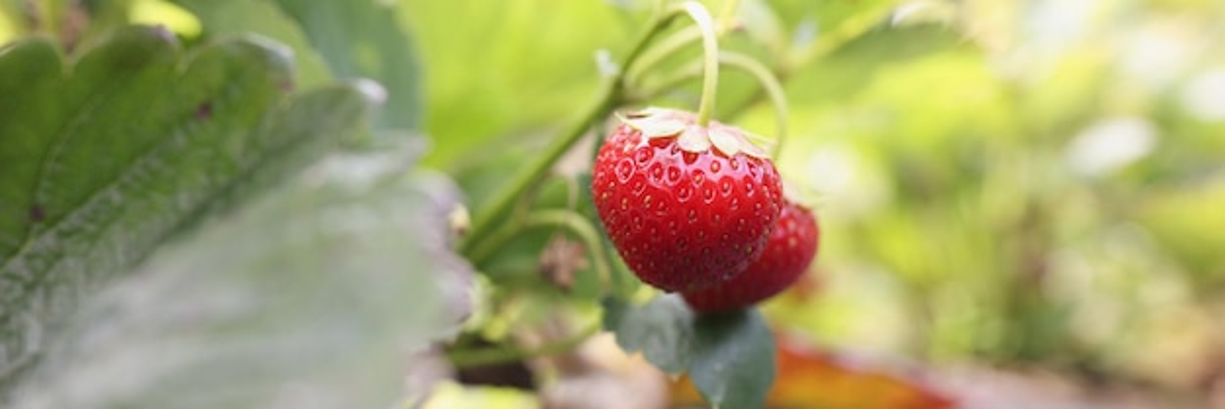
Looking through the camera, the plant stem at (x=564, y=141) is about 34 cm away.
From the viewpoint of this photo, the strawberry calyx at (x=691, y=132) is 30 cm away.
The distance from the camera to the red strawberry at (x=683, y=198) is 30 cm.
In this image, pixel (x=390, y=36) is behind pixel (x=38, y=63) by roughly 8 cm.
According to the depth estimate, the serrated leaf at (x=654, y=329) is 33 cm from the camera.
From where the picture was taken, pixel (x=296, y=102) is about 29 cm away.
